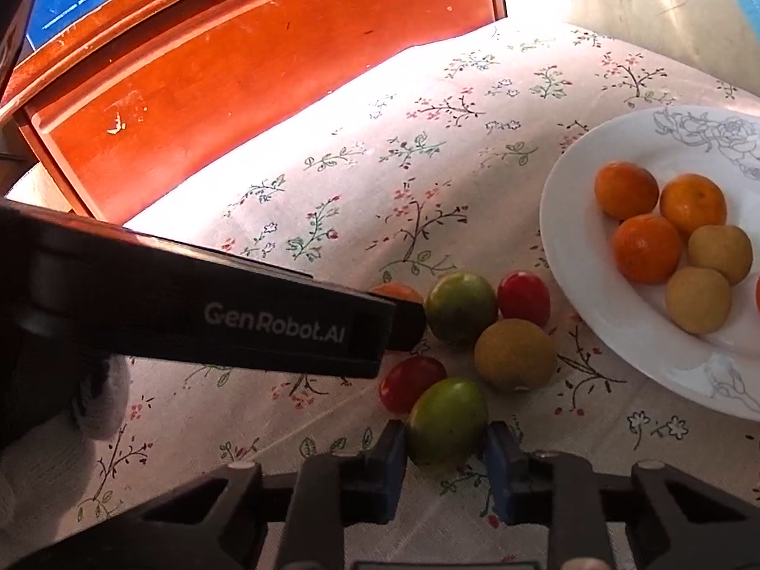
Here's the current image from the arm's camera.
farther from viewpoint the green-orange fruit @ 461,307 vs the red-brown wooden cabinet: red-brown wooden cabinet
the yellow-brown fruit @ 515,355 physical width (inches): 1.2
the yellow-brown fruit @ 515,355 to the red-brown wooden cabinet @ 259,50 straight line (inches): 12.9
